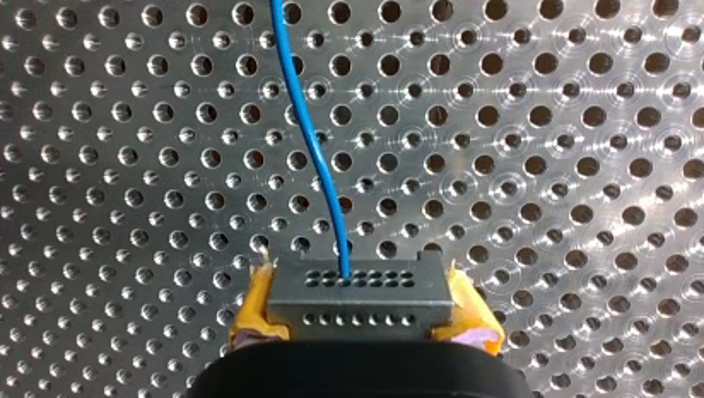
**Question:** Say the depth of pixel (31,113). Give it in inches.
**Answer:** 9.5 inches

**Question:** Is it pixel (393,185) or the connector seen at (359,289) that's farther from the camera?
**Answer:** pixel (393,185)

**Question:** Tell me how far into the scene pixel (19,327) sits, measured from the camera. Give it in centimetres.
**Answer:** 27.7 centimetres

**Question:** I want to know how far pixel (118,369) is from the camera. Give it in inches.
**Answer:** 10.8 inches

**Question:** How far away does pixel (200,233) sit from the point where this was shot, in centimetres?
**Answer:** 24.4 centimetres

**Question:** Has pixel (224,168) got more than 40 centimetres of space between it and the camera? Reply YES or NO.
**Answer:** NO

